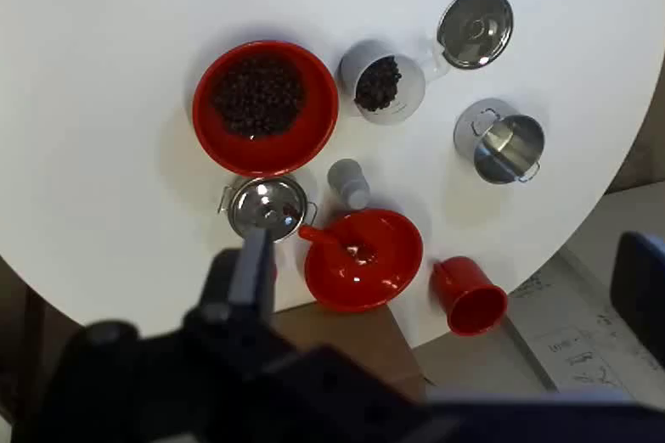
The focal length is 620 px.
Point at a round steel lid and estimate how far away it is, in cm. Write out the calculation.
Position in the image: (476, 28)
Opposite edges: (450, 4), (500, 54)
Apparent size = sqrt((500 - 450)^2 + (54 - 4)^2) = 71 px
Actual size: about 8.4 cm
Depth = focal length * actual size / apparent size = 620 * 8.4 / 71 = 73.4 cm
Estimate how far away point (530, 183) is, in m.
0.878
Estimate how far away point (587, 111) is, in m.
0.842
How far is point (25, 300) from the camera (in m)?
1.435
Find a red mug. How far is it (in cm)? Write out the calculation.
Position in the image: (459, 278)
Opposite edges: (452, 257), (487, 331)
Apparent size = sqrt((487 - 452)^2 + (331 - 257)^2) = 82 px
Actual size: about 11.1 cm
Depth = focal length * actual size / apparent size = 620 * 11.1 / 82 = 83.9 cm
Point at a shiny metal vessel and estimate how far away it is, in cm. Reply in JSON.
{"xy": [266, 207], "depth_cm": 75.4}
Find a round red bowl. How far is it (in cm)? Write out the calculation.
Position in the image: (260, 157)
Opposite edges: (192, 114), (338, 101)
Apparent size = sqrt((338 - 192)^2 + (114 - 101)^2) = 147 px
Actual size: about 16.4 cm
Depth = focal length * actual size / apparent size = 620 * 16.4 / 147 = 69.2 cm
